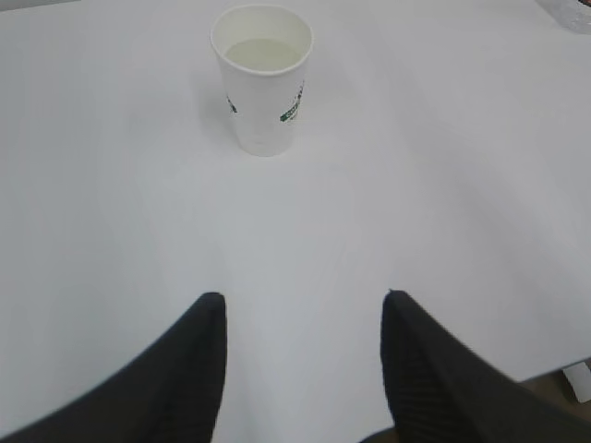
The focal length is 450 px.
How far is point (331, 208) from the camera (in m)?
0.37
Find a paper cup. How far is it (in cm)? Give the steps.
Pixel: (262, 79)
Endpoints: (224, 89), (307, 67)
Apparent span = sqrt((307 - 224)^2 + (89 - 67)^2) = 86 px
True span ≈ 6.4 cm
Distance = focal length * true span / apparent span = 450 * 6.4 / 86 = 33.5 cm
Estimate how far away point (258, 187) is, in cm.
37.9
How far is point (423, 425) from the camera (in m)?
0.08
